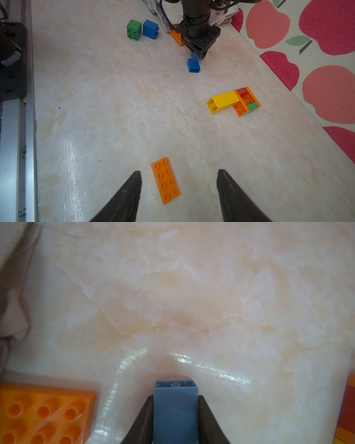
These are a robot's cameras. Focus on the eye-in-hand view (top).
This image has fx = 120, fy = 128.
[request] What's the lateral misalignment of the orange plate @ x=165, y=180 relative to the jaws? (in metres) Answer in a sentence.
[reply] In the left-right direction, the orange plate @ x=165, y=180 is displaced from the claw by 0.024 m to the left.
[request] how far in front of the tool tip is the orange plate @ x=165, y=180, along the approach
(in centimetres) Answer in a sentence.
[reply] Only counting the approach direction, the orange plate @ x=165, y=180 is forward of the fingertip plane by 8.3 cm.
